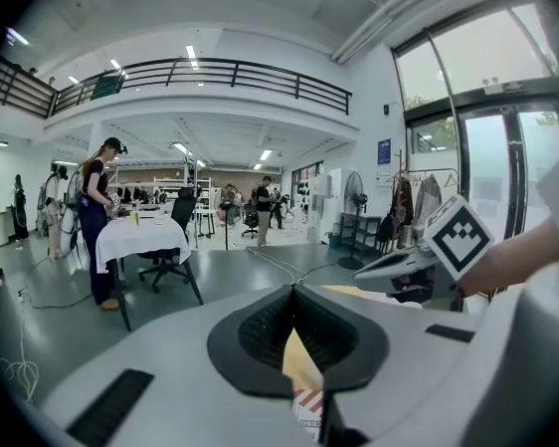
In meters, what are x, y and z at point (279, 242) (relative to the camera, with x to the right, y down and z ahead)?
(0.009, 0.496, 3.913)

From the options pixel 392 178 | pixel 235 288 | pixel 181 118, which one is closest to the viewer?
pixel 235 288

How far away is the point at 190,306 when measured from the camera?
1.249 metres

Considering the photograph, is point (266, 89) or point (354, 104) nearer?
point (266, 89)

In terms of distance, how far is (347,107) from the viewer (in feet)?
8.990

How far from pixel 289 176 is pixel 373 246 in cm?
407.4

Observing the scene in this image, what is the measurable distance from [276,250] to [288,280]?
108.5 cm

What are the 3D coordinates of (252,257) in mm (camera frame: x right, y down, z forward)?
(-461, 568, 2483)

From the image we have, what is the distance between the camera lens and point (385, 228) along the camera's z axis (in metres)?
2.079

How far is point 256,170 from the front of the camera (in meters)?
5.856

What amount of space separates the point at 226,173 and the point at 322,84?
4.586m

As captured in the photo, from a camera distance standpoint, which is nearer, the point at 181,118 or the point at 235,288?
the point at 235,288

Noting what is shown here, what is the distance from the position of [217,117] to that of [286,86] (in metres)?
1.535

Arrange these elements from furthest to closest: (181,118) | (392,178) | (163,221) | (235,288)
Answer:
(181,118) → (392,178) → (235,288) → (163,221)

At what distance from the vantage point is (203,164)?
5.211 metres

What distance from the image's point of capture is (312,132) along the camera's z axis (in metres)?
2.698

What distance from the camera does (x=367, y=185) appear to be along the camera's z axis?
2.632m

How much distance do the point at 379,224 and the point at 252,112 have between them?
9.771 ft

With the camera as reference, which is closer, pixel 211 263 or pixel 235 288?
pixel 235 288

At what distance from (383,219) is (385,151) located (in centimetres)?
124.6

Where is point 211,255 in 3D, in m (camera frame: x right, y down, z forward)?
(-1.170, 0.551, 2.465)

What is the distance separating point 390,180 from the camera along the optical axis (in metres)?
2.096

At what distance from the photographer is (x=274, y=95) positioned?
6.923 feet
